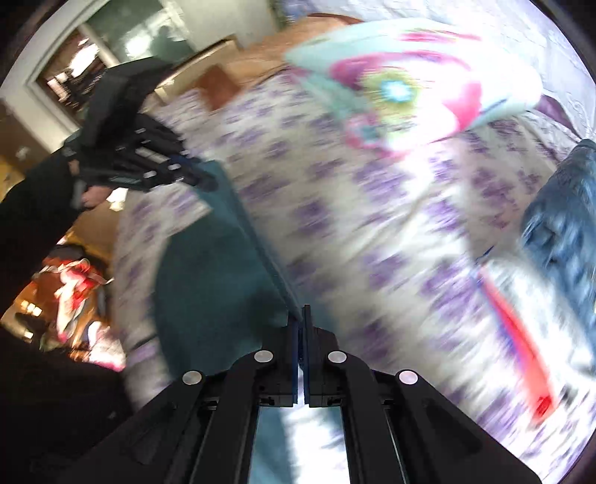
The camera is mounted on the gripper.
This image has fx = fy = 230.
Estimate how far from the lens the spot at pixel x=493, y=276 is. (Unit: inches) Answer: 6.0
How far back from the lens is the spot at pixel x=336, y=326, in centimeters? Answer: 22.0
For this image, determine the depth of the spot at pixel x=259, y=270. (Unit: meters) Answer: 0.263
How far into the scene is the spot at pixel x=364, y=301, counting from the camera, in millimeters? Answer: 222
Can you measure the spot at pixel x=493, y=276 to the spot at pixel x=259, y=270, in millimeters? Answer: 248
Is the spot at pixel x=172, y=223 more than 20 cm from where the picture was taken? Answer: yes
